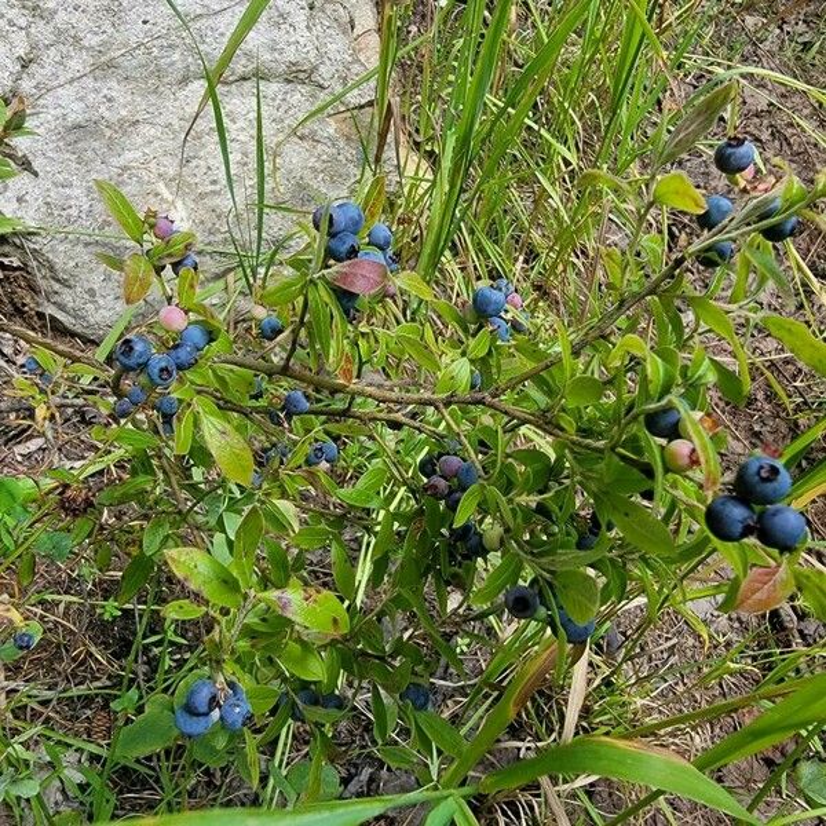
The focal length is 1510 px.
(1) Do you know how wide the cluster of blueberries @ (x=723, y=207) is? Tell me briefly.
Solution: Around 1.8 cm, I'd say.
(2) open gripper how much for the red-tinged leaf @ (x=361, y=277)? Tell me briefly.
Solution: Maybe 0.7 cm.
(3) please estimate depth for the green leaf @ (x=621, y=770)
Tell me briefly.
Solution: Approximately 32.8 cm.
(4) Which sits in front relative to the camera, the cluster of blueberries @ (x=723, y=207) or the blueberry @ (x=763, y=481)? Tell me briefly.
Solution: Going with the blueberry.
